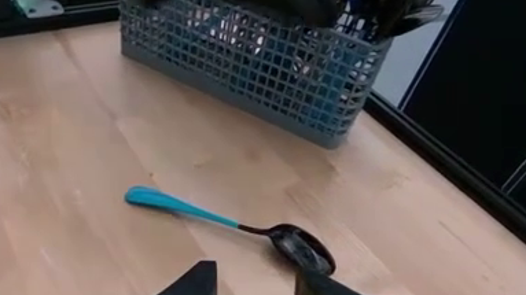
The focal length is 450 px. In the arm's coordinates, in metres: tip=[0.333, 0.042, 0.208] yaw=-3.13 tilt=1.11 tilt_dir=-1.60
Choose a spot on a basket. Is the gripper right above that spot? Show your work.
Basket: pixel (249, 52)
Where the gripper would land: below the image
Gap right in the image ~ 0.033 m
Gap up in the image ~ 0.387 m
Image right, in the arm's axes = (cos(yaw), sin(yaw)) = (cos(-3.13), sin(-3.13)) = (-1.000, -0.012)
Image up, in the arm's axes = (-sin(yaw), cos(yaw)) = (0.012, -1.000)
Move = gap right * image right + gap up * image up = 0.033 * (-1.000, -0.012) + 0.387 * (0.012, -1.000) = (-0.028, -0.387) m
Target = tip + move = (0.333, 0.042) + (-0.028, -0.387) = (0.305, -0.345) m
Length of the move = sqrt((-0.028)**2 + (-0.387)**2) = 0.388 m
Lined up (within 0.02 m)? 0.388 >= 0.02, so no
